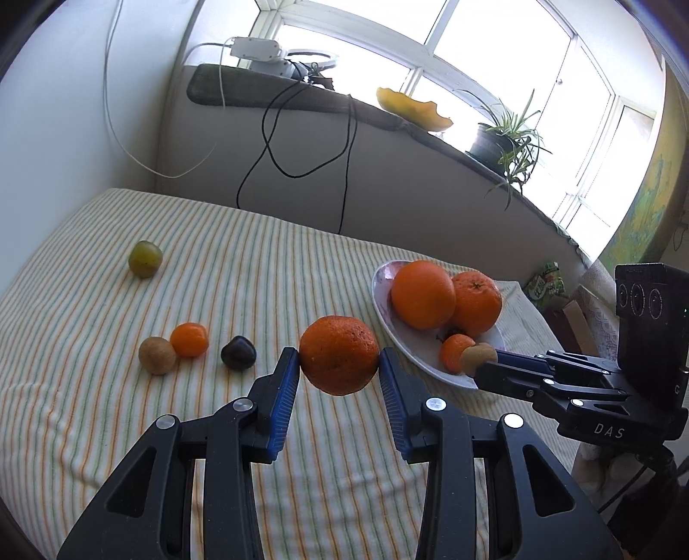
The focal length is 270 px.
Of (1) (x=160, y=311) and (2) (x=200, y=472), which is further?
(1) (x=160, y=311)

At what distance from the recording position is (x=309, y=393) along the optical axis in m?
0.176

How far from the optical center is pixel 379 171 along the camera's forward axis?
503 mm

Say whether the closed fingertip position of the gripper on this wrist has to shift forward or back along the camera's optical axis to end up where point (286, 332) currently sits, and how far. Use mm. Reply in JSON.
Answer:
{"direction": "forward", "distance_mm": 82}

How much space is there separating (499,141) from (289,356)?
0.667m

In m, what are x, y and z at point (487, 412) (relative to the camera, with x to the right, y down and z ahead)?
(0.148, 0.126, 0.213)

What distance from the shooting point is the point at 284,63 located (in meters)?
0.366

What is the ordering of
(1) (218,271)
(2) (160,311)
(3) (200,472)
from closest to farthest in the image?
(3) (200,472) < (2) (160,311) < (1) (218,271)

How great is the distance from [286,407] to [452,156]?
0.584m

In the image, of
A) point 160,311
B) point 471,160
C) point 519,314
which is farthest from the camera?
point 471,160

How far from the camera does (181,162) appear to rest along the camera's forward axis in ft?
1.359

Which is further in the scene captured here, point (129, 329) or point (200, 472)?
point (129, 329)

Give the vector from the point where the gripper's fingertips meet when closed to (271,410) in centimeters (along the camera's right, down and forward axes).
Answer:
(-2.1, 0.4, -5.7)

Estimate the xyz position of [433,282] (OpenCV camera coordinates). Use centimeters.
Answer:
(8.8, -0.3, 23.6)

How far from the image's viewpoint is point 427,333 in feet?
0.859

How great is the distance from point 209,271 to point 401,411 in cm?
21.6

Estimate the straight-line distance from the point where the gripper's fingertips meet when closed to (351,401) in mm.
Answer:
74

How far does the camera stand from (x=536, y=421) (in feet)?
0.723

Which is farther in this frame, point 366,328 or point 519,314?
point 519,314

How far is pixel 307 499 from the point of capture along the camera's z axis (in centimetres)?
11.7

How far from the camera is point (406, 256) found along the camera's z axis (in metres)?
0.396

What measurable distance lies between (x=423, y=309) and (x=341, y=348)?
14.9cm

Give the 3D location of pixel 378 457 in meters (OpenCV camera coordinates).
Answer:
(0.026, 0.117, 0.152)

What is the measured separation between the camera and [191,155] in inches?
16.14

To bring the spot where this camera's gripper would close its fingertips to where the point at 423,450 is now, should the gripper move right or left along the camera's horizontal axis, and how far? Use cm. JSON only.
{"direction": "right", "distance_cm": 2.5}

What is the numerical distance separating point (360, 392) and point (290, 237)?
7.97 inches

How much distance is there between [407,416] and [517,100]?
1.733 meters
